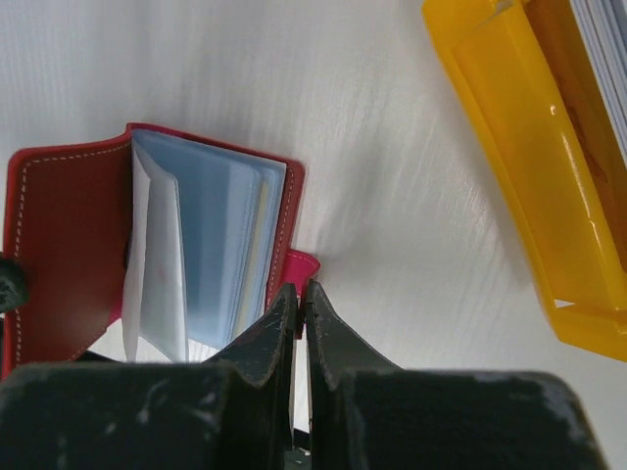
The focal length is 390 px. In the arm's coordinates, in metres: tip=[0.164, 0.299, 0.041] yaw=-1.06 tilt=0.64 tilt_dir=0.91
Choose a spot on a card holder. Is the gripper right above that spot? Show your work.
Card holder: at (69, 212)
Where the gripper would land: (323, 263)
Offset right in the picture ~ -0.079 m
Offset up in the picture ~ 0.031 m
Picture right, in the arm's axes = (cos(yaw), sin(yaw)) = (cos(-1.06), sin(-1.06)) = (0.489, -0.872)
Picture up, in the arm's axes = (-sin(yaw), cos(yaw)) = (0.872, 0.489)
Move = offset right * picture right + offset up * picture up = -0.079 * (0.489, -0.872) + 0.031 * (0.872, 0.489) = (-0.012, 0.084) m
New position = tip + move = (0.164, 0.299) + (-0.012, 0.084) = (0.152, 0.383) m
Distance to move = sqrt((-0.012)**2 + 0.084**2) = 0.085 m
Lined up (within 0.02 m)? 0.085 >= 0.02, so no
